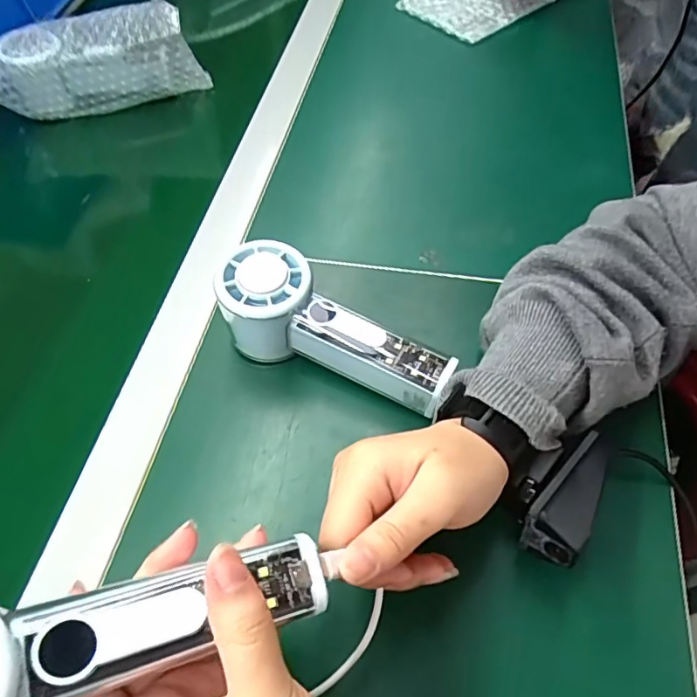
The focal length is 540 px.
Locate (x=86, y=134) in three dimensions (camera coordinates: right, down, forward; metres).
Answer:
(-0.273, -0.221, 0.575)

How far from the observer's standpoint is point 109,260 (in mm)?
795

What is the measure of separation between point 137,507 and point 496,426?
195 millimetres

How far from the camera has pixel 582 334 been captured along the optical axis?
28.0 centimetres

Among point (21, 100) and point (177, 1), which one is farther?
point (177, 1)

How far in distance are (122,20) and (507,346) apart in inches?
18.07

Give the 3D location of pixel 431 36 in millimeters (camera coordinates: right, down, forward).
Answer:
(91, -342, 618)

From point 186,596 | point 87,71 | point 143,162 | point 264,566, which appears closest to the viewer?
point 186,596

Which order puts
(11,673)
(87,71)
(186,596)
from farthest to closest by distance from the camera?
(87,71) > (186,596) > (11,673)

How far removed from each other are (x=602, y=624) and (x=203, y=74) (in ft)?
1.888

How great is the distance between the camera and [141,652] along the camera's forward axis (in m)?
0.162

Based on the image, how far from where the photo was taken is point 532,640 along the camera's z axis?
10.48 inches

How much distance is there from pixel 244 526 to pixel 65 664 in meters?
0.145

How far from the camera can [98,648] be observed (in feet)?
0.519

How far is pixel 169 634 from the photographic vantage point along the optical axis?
167mm

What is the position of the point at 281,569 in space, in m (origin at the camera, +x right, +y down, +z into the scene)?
(-0.025, 0.082, 0.196)

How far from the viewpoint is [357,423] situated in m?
0.333

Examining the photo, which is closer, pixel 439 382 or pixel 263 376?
pixel 439 382

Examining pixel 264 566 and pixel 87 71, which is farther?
pixel 87 71

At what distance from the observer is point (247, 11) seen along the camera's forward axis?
795 millimetres

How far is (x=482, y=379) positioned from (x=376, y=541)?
0.103 meters

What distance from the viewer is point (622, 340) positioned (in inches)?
10.99

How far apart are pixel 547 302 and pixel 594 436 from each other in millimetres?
76
